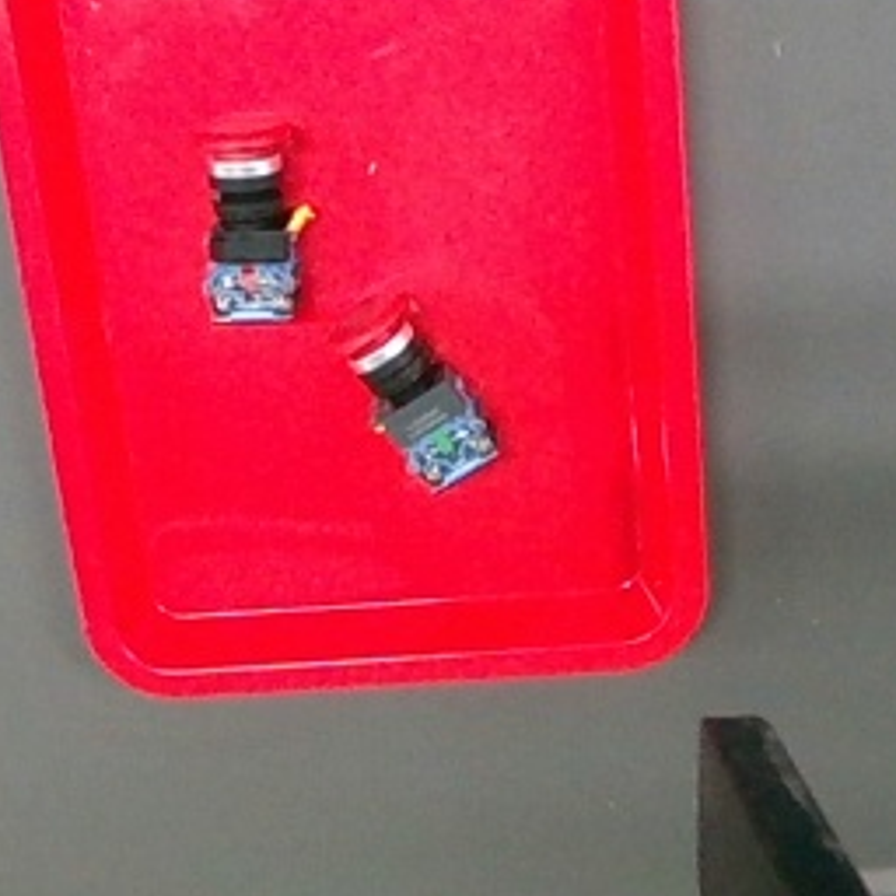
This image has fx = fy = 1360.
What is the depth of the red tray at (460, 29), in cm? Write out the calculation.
Real span ≈ 26.6 cm
Edges: (32, 318), (686, 245)
Apparent span = √((686 - 32)² + (318 - 245)²) = 658 px
Depth = focal length · real span / apparent span = 1360 · 26.6 / 658 = 55.0 cm
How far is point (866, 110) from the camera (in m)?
0.54
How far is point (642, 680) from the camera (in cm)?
60.1
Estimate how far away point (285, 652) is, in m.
0.59
